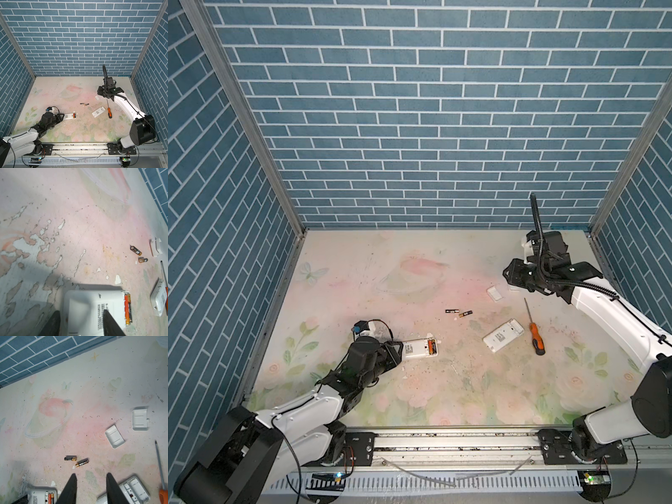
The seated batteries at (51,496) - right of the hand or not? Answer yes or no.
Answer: No.
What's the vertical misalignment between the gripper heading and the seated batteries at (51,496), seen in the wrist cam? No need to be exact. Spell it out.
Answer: Down: two hundred fifty-five millimetres.
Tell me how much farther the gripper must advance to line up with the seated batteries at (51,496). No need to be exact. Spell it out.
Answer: One hundred nineteen millimetres.
